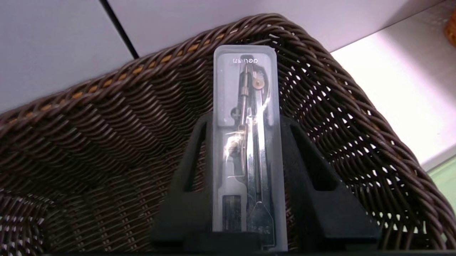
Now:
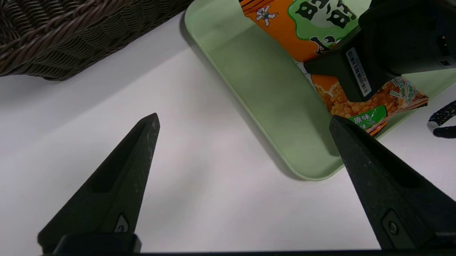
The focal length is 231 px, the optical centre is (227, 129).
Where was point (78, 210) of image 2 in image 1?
on the gripper
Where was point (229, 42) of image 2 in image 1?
out of view
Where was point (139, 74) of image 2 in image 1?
out of view
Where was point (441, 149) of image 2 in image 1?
out of view
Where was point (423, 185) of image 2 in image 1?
on the gripper
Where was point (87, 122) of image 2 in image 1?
out of view
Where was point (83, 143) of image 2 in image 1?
out of view
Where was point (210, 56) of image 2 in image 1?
out of view
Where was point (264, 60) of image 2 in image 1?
out of view
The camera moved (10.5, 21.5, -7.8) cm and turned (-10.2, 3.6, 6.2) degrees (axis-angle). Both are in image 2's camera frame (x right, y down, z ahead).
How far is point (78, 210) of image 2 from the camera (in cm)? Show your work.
In image 1: it moves with the camera, so can't triangulate
Estimated depth ≈ 6.7 cm
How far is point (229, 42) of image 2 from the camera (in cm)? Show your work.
In image 1: out of view, so can't triangulate
Estimated depth ≈ 29.0 cm
